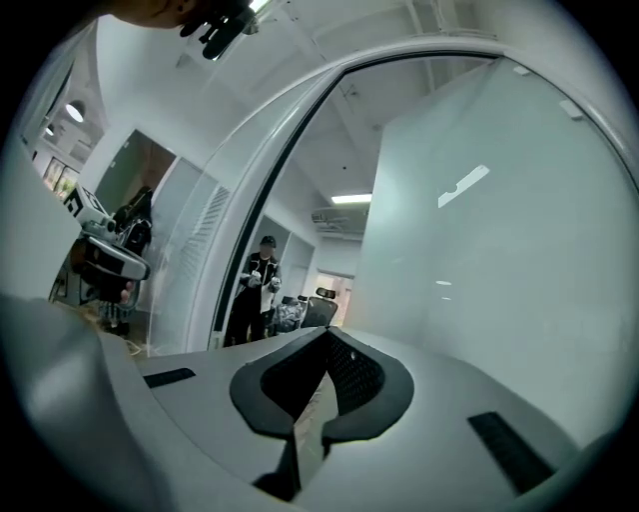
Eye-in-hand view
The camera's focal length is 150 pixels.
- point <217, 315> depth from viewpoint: 27.4 centimetres
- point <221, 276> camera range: 28.0 centimetres
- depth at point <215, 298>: 27.0 centimetres
